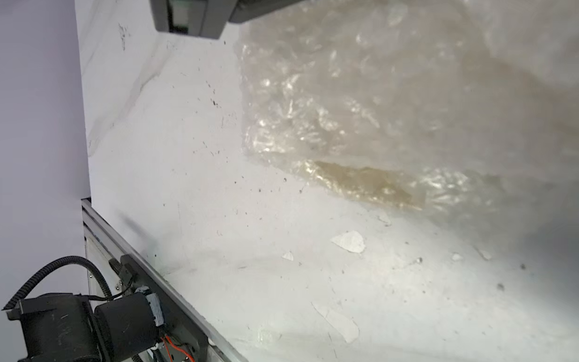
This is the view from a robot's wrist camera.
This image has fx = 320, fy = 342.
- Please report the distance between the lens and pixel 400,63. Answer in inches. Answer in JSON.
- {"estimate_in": 4}
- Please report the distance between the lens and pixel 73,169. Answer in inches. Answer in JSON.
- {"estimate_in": 21}
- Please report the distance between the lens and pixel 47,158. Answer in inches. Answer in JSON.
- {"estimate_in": 20}
